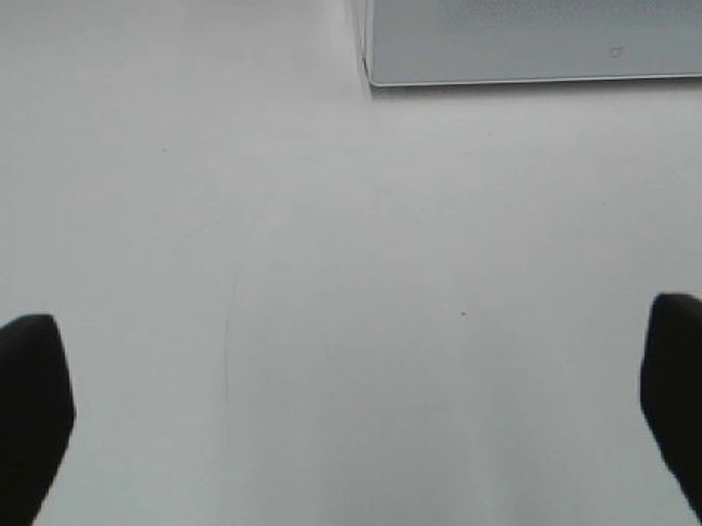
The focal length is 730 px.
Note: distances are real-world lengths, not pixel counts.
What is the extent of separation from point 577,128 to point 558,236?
10.4 centimetres

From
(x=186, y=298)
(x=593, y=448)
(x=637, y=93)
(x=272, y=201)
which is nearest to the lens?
(x=593, y=448)

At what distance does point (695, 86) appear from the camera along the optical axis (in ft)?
1.80

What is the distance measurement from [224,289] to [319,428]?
104 mm

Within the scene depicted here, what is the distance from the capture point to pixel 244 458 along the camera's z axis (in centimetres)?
37.5

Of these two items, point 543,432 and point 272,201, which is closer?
point 543,432

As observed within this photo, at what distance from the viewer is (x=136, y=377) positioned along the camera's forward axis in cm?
40.1

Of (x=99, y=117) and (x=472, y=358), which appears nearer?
(x=472, y=358)

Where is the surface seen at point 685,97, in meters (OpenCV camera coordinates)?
(0.251, -0.124, 0.540)

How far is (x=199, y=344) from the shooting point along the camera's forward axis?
1.354ft

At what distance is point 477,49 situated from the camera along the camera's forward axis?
507mm

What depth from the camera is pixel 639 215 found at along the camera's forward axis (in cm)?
47.2

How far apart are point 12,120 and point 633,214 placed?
43.3 centimetres

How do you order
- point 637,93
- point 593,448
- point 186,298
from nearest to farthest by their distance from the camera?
point 593,448 < point 186,298 < point 637,93

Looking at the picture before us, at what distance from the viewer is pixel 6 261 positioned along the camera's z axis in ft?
1.46

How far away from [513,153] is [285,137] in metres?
0.16

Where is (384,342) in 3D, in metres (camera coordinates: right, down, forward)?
(0.019, 0.045, 0.414)

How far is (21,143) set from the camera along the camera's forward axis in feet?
1.66

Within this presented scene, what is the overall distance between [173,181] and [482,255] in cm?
20.9

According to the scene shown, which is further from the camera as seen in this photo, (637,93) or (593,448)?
(637,93)

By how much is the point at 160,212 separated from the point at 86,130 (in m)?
0.10

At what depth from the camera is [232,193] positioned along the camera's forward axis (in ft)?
1.57

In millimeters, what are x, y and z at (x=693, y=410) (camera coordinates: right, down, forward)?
(50, 21, 109)
